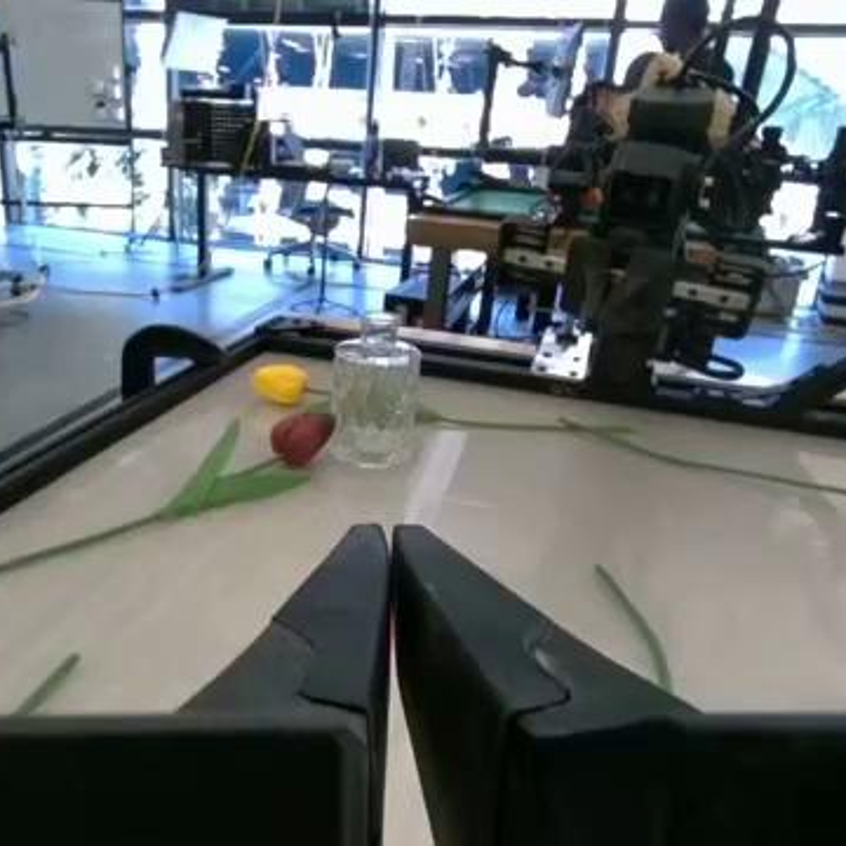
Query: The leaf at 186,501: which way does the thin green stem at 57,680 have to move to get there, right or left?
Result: right
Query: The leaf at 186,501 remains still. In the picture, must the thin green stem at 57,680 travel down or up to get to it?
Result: up
